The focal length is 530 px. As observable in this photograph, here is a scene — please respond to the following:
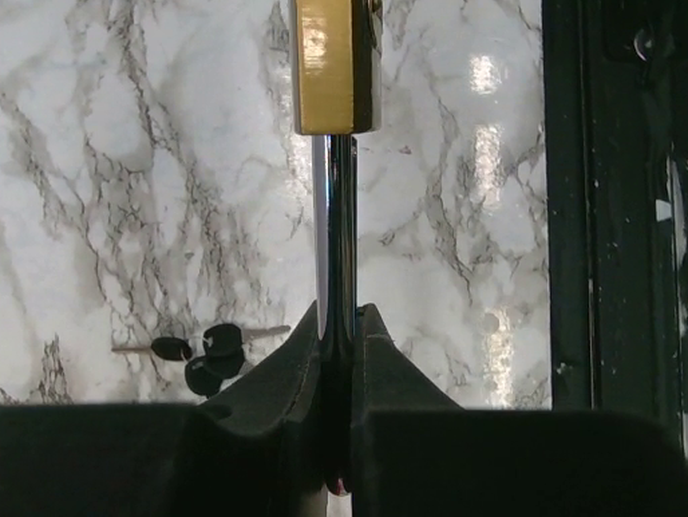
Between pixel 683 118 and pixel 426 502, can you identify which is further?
pixel 683 118

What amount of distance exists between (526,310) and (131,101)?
344 millimetres

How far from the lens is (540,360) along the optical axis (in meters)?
0.393

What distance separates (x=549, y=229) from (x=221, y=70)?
28.3 cm

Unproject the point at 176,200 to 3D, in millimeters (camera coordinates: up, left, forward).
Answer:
(45, 128, 406)

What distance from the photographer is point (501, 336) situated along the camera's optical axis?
1.296ft

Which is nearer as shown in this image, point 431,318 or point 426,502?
point 426,502

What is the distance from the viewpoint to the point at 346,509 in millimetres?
30

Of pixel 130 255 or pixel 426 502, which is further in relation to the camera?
pixel 130 255

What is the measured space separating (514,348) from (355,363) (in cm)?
32.4

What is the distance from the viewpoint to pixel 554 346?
39.6 cm

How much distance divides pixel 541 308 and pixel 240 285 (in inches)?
9.06

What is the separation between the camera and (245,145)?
0.405 meters

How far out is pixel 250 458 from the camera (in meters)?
0.046

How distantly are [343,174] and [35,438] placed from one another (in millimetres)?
67

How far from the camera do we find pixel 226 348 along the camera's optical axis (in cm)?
38.7

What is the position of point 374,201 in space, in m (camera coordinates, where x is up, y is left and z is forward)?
(0.044, -0.023, 0.401)

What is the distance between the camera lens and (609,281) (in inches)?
15.54

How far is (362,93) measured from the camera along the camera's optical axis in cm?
8.2

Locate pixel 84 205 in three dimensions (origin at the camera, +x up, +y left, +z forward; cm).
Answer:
(4.1, 19.8, 40.8)

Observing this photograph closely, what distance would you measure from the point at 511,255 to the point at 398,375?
12.86 inches
